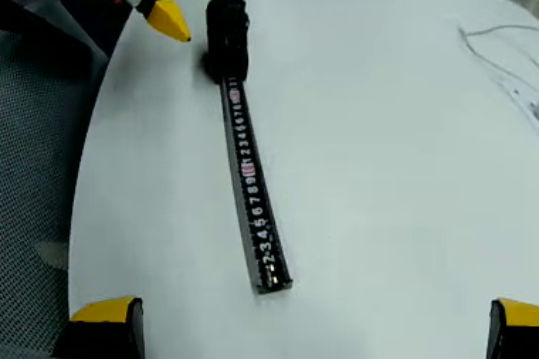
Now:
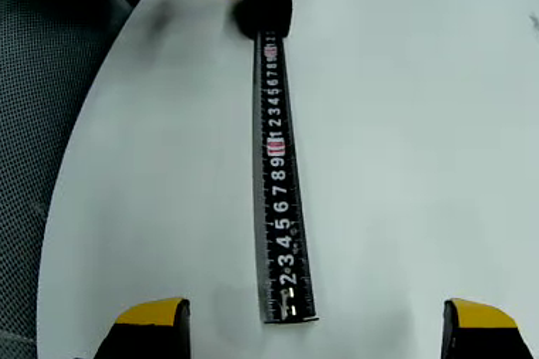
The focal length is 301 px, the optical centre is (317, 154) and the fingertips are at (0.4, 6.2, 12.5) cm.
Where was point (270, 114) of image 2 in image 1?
[240, 145]
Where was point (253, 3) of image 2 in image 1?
[216, 55]
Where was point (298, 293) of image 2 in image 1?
[277, 268]
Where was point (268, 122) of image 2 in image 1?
[240, 152]
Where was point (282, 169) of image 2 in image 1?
[255, 185]
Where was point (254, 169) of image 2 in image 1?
[234, 188]
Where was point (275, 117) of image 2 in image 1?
[245, 147]
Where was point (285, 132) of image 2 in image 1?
[254, 158]
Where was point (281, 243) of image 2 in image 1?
[260, 235]
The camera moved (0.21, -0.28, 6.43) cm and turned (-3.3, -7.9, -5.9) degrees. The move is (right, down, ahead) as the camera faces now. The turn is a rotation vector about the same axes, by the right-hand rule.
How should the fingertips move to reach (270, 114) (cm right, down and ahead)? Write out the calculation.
Match in image 1: (240, 145)
Lens distortion: small
With the camera's turn undone = (240, 145) rotated by (3.3, 7.9, 5.9) degrees = (285, 122)
Disparity in x = 285 - 270 = 15 px
Pixels from centre = 285 - 317 = -32 px
Depth = (focal length * move right - pixels from centre * move ahead) / disparity = (301 * 0.21 - (-32) * 6.43) / 15 = (63.21 - (-205.76)) / 15 = 268.97 / 15 = 17.9 cm
Right of the camera = (x - centre x) * depth / focal length = (270 - 317) * 17.9 / 301 = -2.8 cm
Down from the camera = (y - centre y) * depth / focal length = (114 - 154) * 17.9 / 301 = -2.4 cm
From the fingertips = (right, down, depth) - fingertips = (-2.8, -2.4, 17.9) - (0.4, 6.2, 12.5) = (-3.2, -8.6, 5.4) cm
Is that point where the fingertips would close? no
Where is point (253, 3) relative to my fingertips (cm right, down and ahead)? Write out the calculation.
Match in image 1: (216, 55)
Lens distortion: too large to triangulate
Estimated depth: about 23.6 cm
Right of the camera: about -5.6 cm
Down from the camera: about -13.3 cm
From the fingertips = (right, down, depth) - fingertips = (-5.6, -13.3, 23.6) - (0.4, 6.2, 12.5) = (-6.0, -19.5, 11.1) cm
Is that point where the fingertips would close? no
